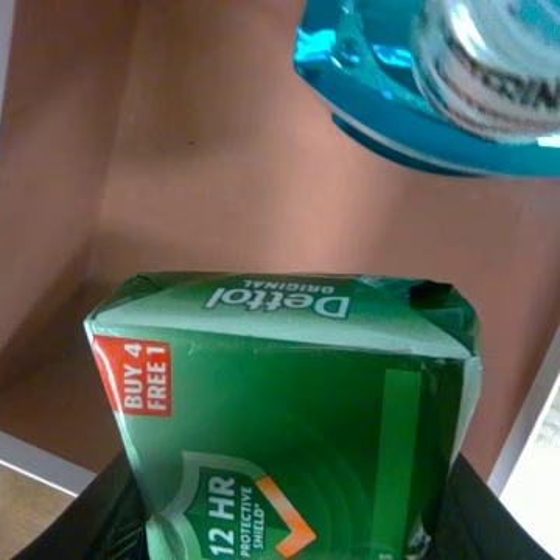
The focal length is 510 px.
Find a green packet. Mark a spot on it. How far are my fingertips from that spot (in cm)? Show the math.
Where the fingertips would meet: pixel (255, 463), depth ≈ 9.5 cm
Green packet: pixel (290, 381), depth ≈ 6.3 cm
Forward = object depth - fingertip depth = 6.3 - 9.5 = -3.2 cm
Right of the fingertips ≈ 0.4 cm
Down from the fingertips ≈ -2.2 cm
Total distance = sqrt(forward^2 + right^2 + down^2) = sqrt((-3.2)^2 + 0.4^2 + (-2.2)^2) = 3.9 cm
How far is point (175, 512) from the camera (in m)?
0.073
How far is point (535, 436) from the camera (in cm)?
23.0
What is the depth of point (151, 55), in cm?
23.7
